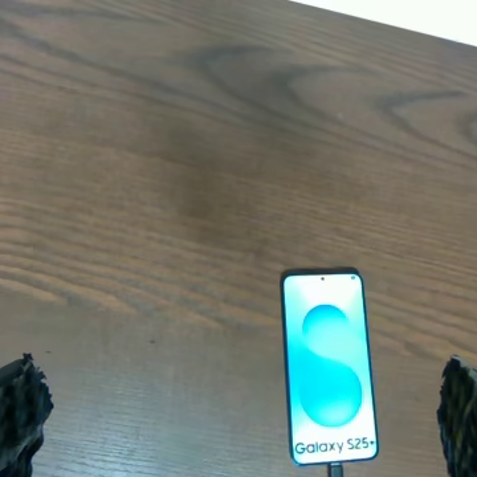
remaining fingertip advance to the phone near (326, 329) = 0.232 m
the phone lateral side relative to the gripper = right
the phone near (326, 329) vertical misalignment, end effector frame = 0.163 m down
